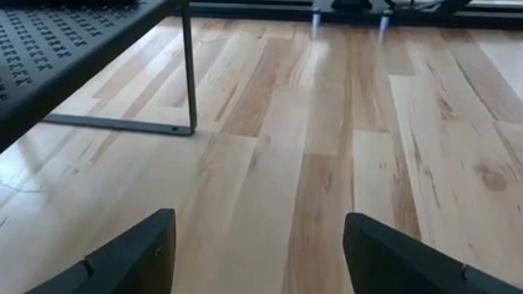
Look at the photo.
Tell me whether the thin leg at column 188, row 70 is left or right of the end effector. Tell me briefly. The thin leg at column 188, row 70? left.
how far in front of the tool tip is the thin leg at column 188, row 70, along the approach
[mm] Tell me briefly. Roughly 276 millimeters.
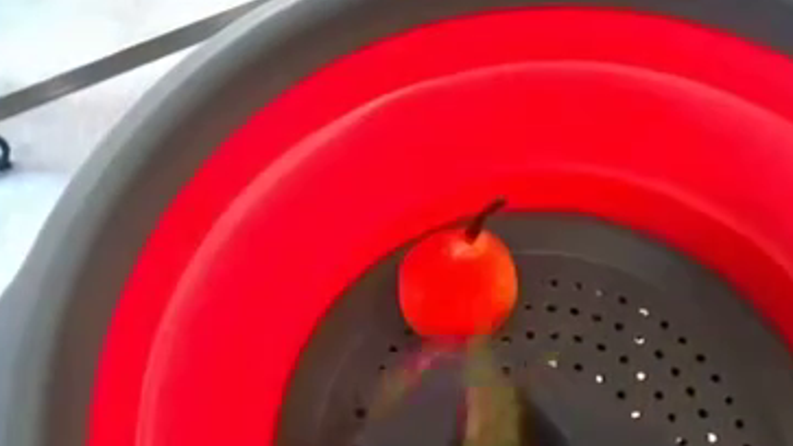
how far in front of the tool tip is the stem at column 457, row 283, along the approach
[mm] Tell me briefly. Roughly 68 millimeters.
